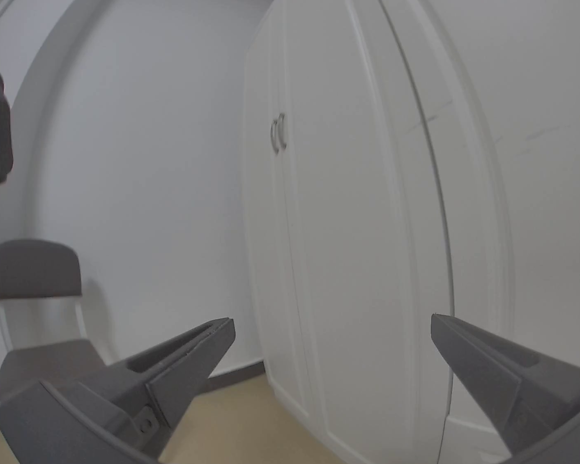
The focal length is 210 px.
Weighing the surface at (337,293) against the surface at (250,393) for camera distance, the nearer is the surface at (337,293).
Out of the surface at (185,203) and the surface at (435,280), the one further from the camera is the surface at (185,203).
Between the surface at (194,206) and the surface at (421,33), the one that lies farther from the camera is the surface at (194,206).
The 3D distance between the surface at (185,203) and the surface at (161,327) comes to 23.1 inches.
The estimated depth of the surface at (161,327) from the camera is 35.2 inches.
